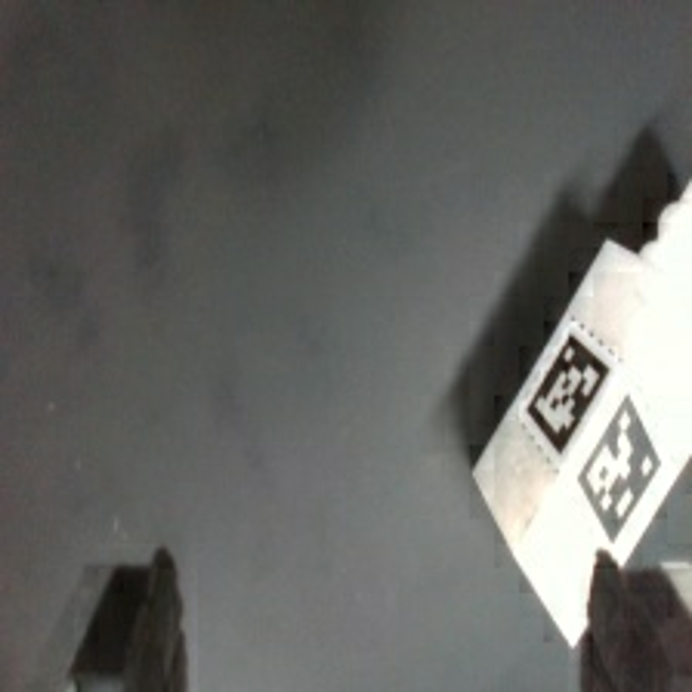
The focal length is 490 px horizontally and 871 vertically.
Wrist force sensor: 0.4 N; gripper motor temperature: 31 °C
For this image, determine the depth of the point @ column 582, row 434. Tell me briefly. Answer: The depth of the point @ column 582, row 434 is 13.8 cm.
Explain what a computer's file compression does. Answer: It encodes a file's data more compactly so that it takes up less storage space.
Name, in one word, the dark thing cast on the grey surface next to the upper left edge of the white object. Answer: Shadow
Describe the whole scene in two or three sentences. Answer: A plain dark grey surface fills most of the view, with a few faint smudges on it. On the right is a white object with black-and-white square markers on it, casting a dark shadow. Two dark, blurry gripper fingers show at the bottom corners.
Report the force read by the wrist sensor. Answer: The wrist sensor reads a force of 0.4 N.
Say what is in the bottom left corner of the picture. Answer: A dark gripper finger
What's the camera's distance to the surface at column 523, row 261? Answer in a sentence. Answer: In camera coordinates, the surface at column 523, row 261 has a depth of 15.9 cm.
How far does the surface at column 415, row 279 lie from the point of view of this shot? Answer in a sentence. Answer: The surface at column 415, row 279 lies at roughly 15.4 cm from the camera.
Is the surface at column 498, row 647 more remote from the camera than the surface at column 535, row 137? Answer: Yes
